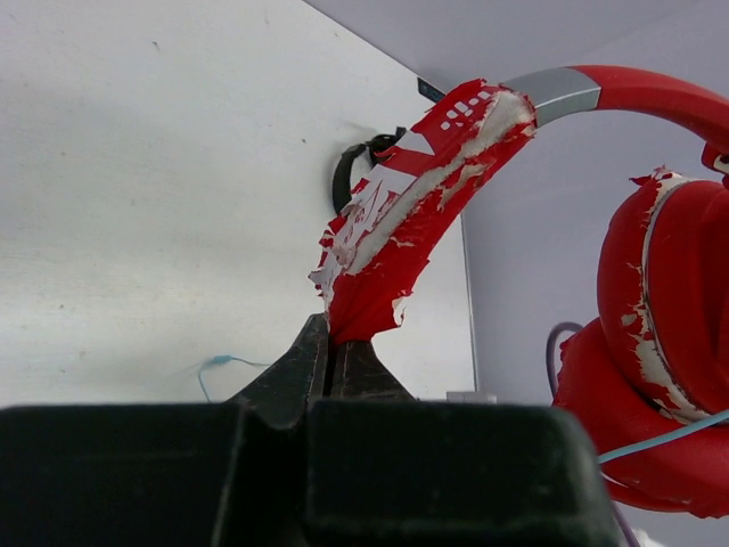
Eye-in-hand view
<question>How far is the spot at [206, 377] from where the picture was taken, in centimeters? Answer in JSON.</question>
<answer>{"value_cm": 47.0}</answer>
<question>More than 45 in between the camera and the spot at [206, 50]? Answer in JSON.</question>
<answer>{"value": false}</answer>
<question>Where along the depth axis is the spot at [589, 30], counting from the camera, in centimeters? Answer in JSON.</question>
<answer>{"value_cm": 74.1}</answer>
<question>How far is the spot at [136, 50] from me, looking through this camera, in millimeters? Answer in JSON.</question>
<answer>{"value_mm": 461}</answer>
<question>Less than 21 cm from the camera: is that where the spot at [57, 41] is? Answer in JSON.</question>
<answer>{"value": false}</answer>
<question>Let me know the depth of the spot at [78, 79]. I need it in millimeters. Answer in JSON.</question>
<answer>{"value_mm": 418}</answer>
